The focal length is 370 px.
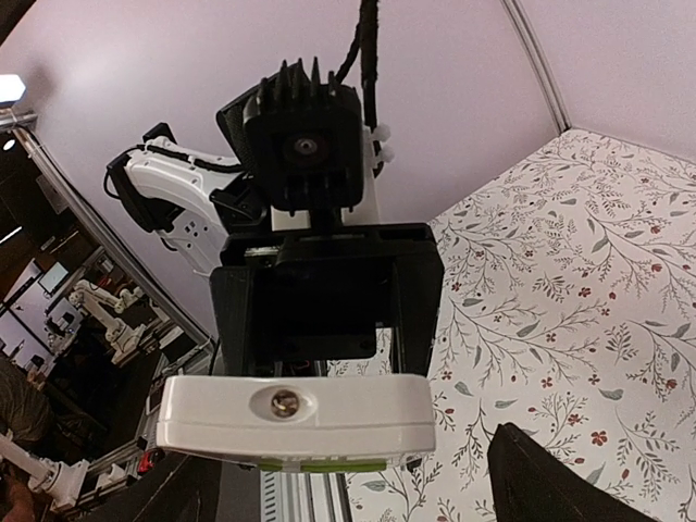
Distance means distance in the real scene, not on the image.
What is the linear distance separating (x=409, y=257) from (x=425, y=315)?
1.04 inches

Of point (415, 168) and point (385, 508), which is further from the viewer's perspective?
point (415, 168)

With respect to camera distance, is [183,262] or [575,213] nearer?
[575,213]

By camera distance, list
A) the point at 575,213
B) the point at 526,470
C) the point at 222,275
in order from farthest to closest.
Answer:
the point at 575,213 → the point at 222,275 → the point at 526,470

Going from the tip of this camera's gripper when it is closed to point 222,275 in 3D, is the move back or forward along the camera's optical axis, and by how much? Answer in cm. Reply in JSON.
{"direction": "forward", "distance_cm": 5.6}

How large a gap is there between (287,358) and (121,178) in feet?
1.082

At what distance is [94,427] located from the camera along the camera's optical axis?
2.586 m

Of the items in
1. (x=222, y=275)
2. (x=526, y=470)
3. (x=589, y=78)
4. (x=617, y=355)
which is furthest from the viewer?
(x=589, y=78)

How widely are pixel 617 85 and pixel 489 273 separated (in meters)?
0.450

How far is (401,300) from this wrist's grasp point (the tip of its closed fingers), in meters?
0.063

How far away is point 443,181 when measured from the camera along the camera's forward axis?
0.785 meters

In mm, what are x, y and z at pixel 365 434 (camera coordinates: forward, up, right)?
(57, -29, 3)

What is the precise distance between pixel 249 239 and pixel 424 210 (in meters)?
0.675

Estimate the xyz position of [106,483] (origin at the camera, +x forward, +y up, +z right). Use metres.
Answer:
(0.632, -0.526, -0.574)

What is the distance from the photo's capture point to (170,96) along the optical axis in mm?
628

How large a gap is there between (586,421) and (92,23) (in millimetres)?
1015

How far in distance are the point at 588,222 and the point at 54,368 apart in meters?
3.952

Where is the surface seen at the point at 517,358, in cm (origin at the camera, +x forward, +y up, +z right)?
(40.6, -11.9, 20.1)

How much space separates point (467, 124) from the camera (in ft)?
2.441

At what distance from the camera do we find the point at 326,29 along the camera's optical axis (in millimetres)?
620

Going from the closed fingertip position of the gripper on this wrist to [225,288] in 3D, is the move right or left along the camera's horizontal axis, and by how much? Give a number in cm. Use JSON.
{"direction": "left", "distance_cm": 5.2}

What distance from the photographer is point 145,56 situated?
58.1 centimetres

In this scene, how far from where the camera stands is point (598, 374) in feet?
1.055

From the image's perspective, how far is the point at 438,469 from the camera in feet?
1.161

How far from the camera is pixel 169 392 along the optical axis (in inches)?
2.45

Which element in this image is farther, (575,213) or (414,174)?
(414,174)

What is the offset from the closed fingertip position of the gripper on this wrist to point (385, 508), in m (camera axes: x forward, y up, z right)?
(0.254, -0.223, 0.038)
